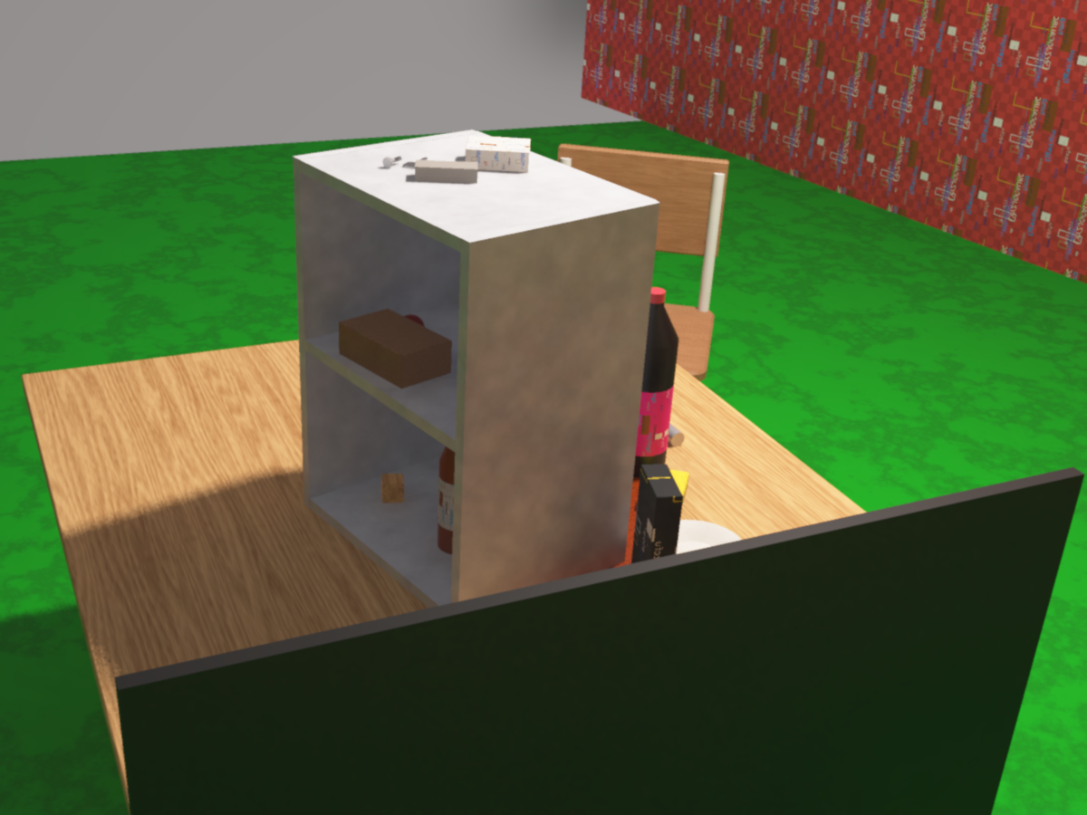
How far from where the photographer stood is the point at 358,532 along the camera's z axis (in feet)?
6.246

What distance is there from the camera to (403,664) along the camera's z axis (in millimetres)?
1317

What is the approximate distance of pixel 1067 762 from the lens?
2.543 meters

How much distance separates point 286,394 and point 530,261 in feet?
2.985

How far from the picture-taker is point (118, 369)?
2.391 m

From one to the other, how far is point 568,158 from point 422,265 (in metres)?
1.356

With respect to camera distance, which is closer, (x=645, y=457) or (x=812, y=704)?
(x=812, y=704)

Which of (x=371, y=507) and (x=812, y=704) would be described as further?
(x=371, y=507)

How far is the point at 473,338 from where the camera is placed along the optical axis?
5.068ft

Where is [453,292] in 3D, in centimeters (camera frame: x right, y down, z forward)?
(-13.9, -17.8, 200.8)

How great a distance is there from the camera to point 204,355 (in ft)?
8.085

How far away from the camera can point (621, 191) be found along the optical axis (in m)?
1.697

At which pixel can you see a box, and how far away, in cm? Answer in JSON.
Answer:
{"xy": [657, 514], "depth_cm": 173.2}

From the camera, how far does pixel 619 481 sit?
182.4cm

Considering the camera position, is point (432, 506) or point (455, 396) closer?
point (455, 396)

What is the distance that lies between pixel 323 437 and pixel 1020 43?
13.329ft

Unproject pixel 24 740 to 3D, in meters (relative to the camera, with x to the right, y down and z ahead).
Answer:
(-0.974, 0.624, 2.437)

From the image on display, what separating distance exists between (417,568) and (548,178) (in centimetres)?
57.0
